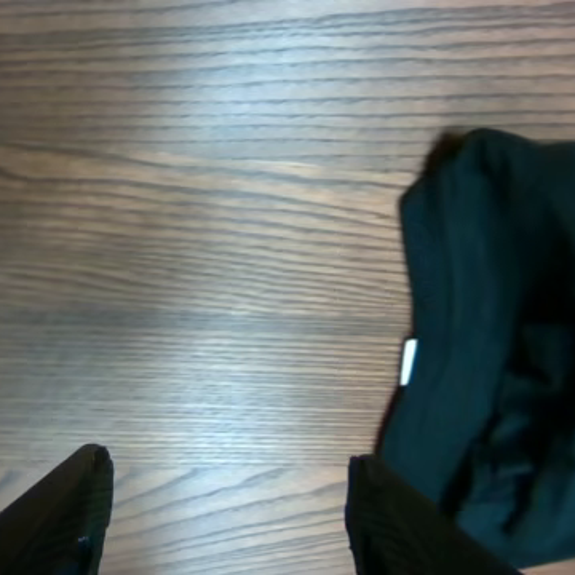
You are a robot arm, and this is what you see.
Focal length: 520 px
Would the cloth at pixel column 563, row 433 be right of centre in a horizontally flipped copy of this image? Return JSON. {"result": "no"}
If one arm comes in from the left edge of the photo and another from the right, which arm is nearer to the cloth at pixel column 563, row 433, right or left? Return JSON. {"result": "right"}
